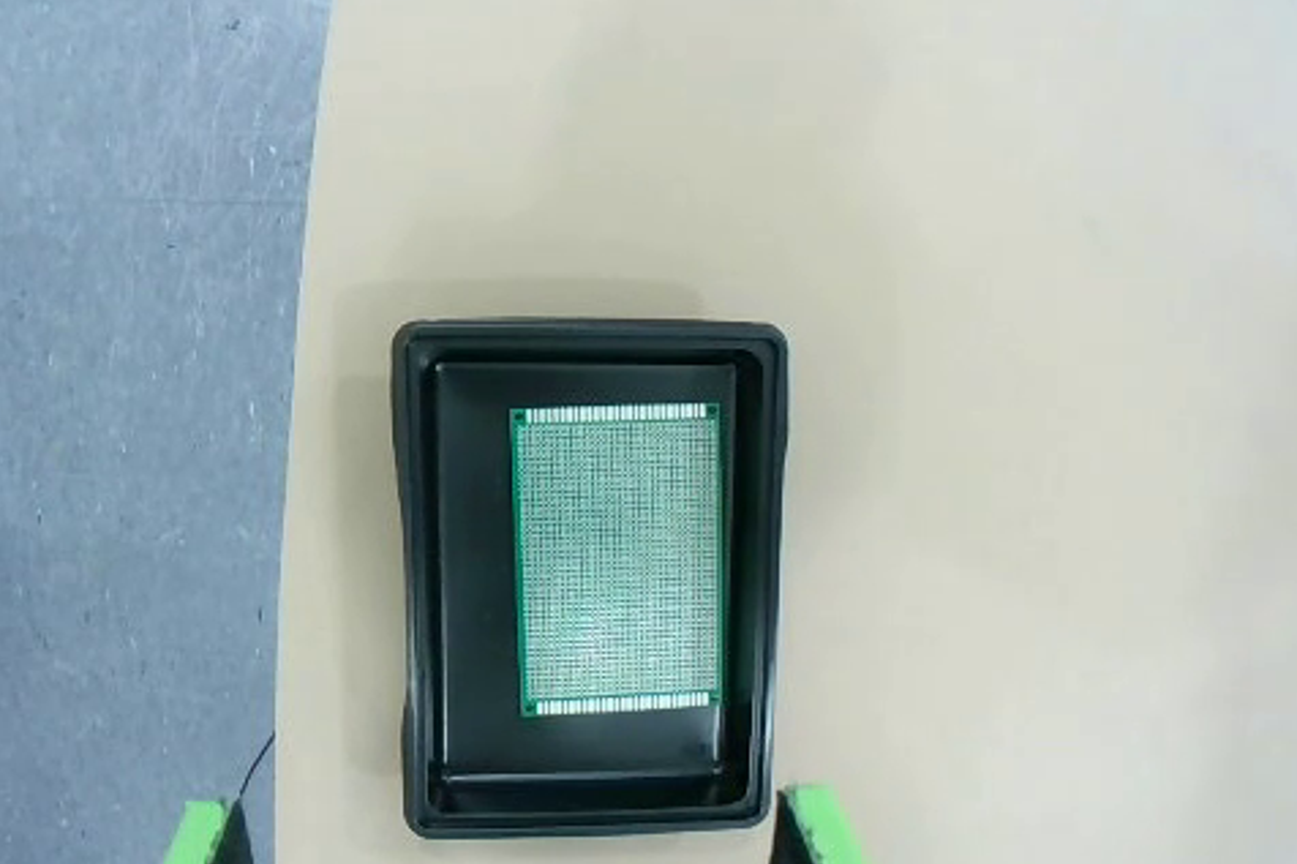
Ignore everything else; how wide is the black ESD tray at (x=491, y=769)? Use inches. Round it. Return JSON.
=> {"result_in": 5}
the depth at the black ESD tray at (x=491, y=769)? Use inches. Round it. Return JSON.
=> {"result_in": 15}
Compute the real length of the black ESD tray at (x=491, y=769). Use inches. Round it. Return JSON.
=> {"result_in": 7}
